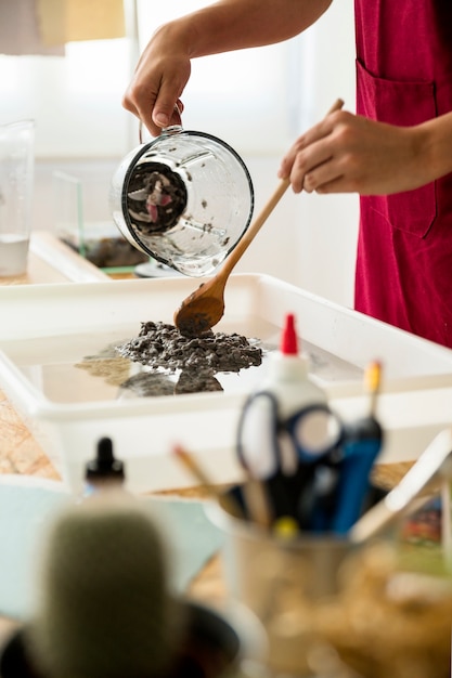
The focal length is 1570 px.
1. Where along the depth axis is the scissors, counting from the camera?
(1) 9.2 ft (2) 19.8 ft (3) 4.2 ft
(3)
2. 0.06 ft: is the black dropper cap at (104, 464) wider than that?
(1) No (2) Yes
(2)
3. How about the scissors, does it exceed 0.4 ft across?
(1) No (2) Yes
(1)
4. How wide is the white glue bottle at (286, 404), so I know how far to open the claw?
(1) 0.4 ft (2) 0.2 ft
(2)
